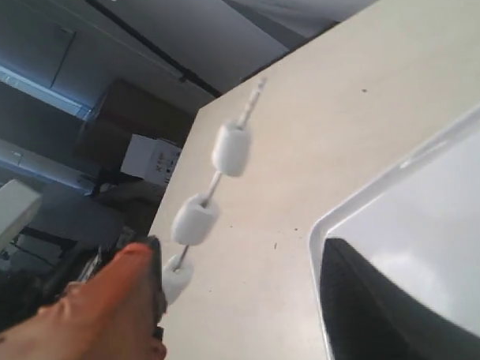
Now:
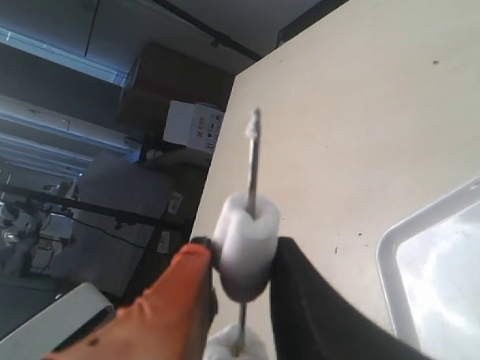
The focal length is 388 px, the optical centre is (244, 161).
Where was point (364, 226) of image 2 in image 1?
[299, 224]
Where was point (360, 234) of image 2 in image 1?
[296, 229]
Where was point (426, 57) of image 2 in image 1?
[358, 87]
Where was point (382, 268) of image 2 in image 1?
[311, 252]
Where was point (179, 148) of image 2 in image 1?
[135, 181]
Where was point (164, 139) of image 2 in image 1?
[122, 170]
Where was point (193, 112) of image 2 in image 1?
[154, 148]
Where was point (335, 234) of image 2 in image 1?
[275, 233]
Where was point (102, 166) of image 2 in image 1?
[52, 196]
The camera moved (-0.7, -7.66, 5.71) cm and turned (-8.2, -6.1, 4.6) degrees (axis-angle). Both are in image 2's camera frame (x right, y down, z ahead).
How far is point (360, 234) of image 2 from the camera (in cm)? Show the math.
In image 1: (296, 229)
Lens distortion: small
Corrected for the turn = (296, 229) rotated by (8.2, 6.1, -4.6) degrees = (341, 168)
Shift in y = 168 - 234 = -66 px
Pixels from centre = 168 - 161 = 7 px
Depth = (focal length * move down - pixels from centre * move ahead) / shift = (388 * (-7.66) - 7 * 5.71) / (-66) = (-2972.08 - 39.97) / (-66) = -3012.05 / (-66) = 45.6 cm
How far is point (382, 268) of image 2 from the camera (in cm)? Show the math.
In image 1: (311, 252)
Lens distortion: small
Corrected for the turn = (311, 252) rotated by (8.2, 6.1, -4.6) degrees = (357, 189)
Shift in y = 189 - 268 = -79 px
Pixels from centre = 189 - 161 = 28 px
Depth = (focal length * move down - pixels from centre * move ahead) / shift = (388 * (-7.66) - 28 * 5.71) / (-79) = (-2972.08 - 159.88) / (-79) = -3131.96 / (-79) = 39.6 cm
